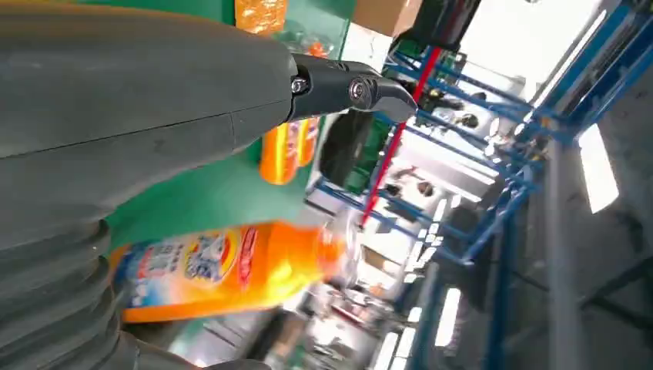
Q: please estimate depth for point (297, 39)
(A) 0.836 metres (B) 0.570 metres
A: (B)
